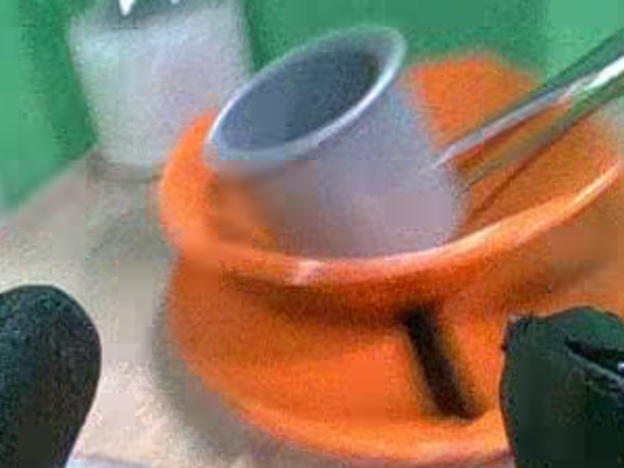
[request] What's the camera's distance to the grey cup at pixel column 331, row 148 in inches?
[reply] 12
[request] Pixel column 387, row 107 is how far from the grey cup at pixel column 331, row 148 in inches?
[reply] 1
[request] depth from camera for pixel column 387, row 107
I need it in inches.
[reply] 12
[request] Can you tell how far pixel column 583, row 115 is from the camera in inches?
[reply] 14
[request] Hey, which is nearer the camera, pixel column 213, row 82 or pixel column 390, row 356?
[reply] pixel column 390, row 356
